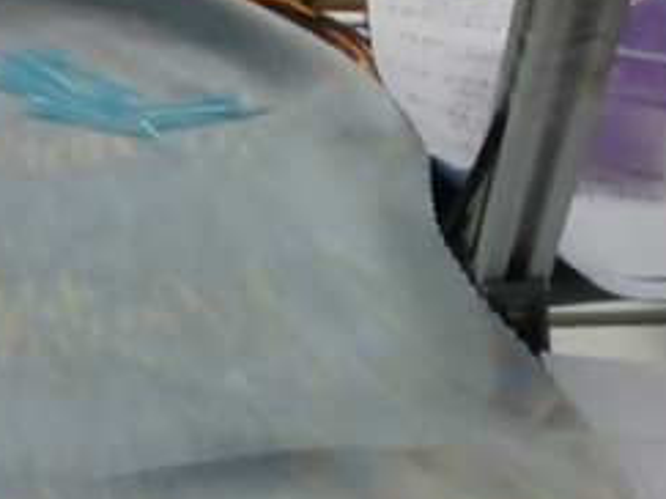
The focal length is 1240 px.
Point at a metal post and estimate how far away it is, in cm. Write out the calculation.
Pixel: (519, 185)
Edge pixels: (509, 40), (609, 67)
Apparent size = sqrt((609 - 509)^2 + (67 - 40)^2) = 104 px
Actual size ≈ 3.6 cm
Depth = focal length * actual size / apparent size = 1240 * 3.6 / 104 = 42.9 cm
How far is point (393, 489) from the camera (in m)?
0.448
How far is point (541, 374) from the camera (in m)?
0.479
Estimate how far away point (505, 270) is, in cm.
49.5
